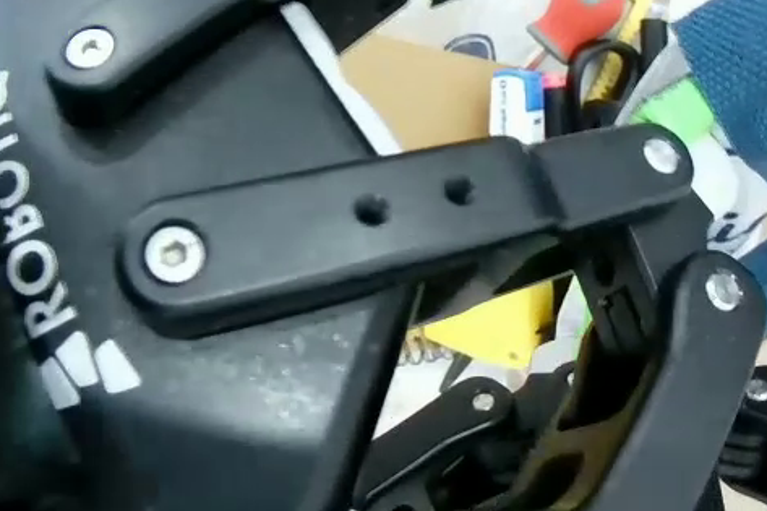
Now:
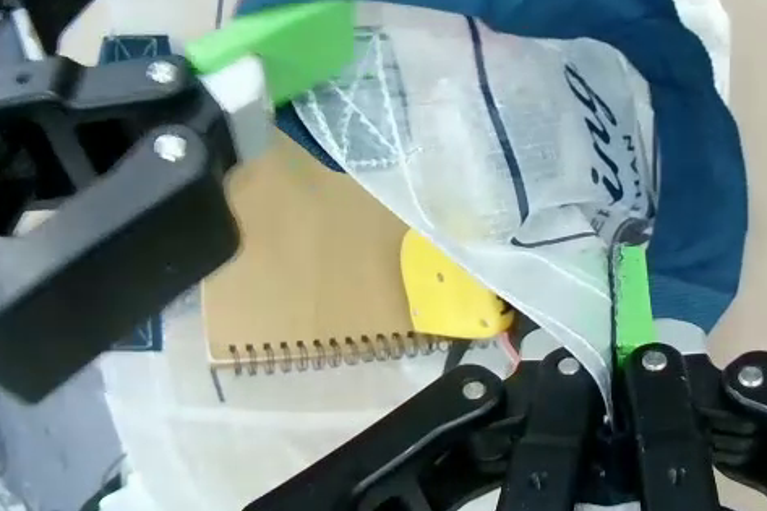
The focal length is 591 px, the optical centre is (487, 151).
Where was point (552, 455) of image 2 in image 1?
on the gripper
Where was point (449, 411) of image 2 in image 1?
on the gripper
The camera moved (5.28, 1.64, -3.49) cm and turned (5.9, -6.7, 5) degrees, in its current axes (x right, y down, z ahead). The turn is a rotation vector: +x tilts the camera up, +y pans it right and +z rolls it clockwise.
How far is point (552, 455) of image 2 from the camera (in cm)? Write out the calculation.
Match in image 1: it moves with the camera, so can't triangulate
Depth by eye ≈ 8.1 cm
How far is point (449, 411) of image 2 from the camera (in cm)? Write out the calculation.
Match in image 1: it moves with the camera, so can't triangulate
Depth by eye ≈ 9.2 cm
